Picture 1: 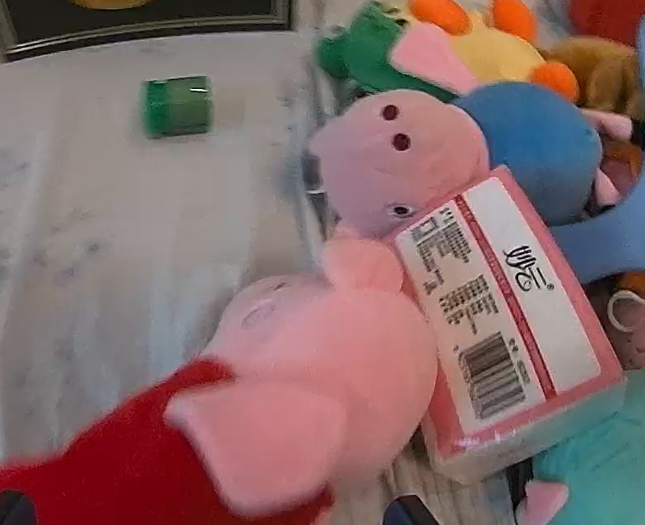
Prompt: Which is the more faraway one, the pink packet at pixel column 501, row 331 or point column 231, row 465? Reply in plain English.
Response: Looking at the pink packet at pixel column 501, row 331 and point column 231, row 465, the one further back is the pink packet at pixel column 501, row 331.

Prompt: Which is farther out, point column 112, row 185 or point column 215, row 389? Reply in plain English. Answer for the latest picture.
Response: Of the pair point column 112, row 185 and point column 215, row 389, the one farther out is point column 112, row 185.

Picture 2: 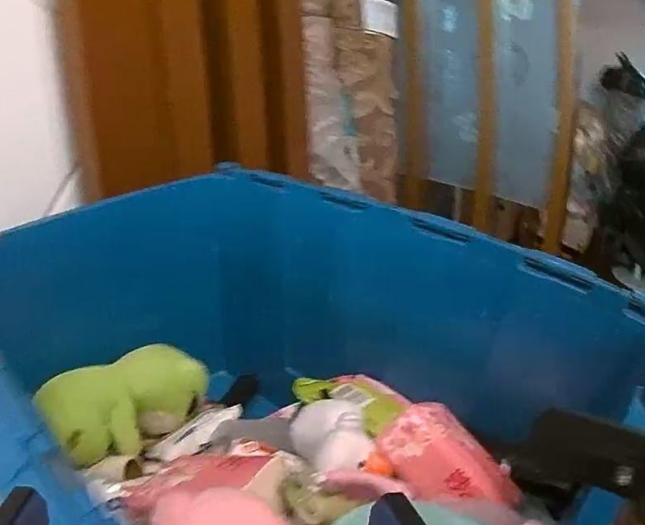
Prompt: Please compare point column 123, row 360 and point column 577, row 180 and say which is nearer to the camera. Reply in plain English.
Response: In this photo, of point column 123, row 360 and point column 577, row 180, the one closer to the camera is point column 123, row 360.

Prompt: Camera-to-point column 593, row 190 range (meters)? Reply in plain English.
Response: Seen from the camera, point column 593, row 190 lies at a depth of 3.28 meters.

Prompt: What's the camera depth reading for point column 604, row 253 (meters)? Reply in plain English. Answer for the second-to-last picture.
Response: The depth of point column 604, row 253 is 0.26 meters.

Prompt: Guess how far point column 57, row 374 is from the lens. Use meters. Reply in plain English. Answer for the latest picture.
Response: The distance from the camera to point column 57, row 374 is 0.53 meters.

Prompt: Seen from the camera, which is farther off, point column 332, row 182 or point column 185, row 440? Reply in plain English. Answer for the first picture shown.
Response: Comparing how far point column 332, row 182 and point column 185, row 440 are from the camera, the farther is point column 332, row 182.

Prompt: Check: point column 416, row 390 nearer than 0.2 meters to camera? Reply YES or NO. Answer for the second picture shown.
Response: NO.

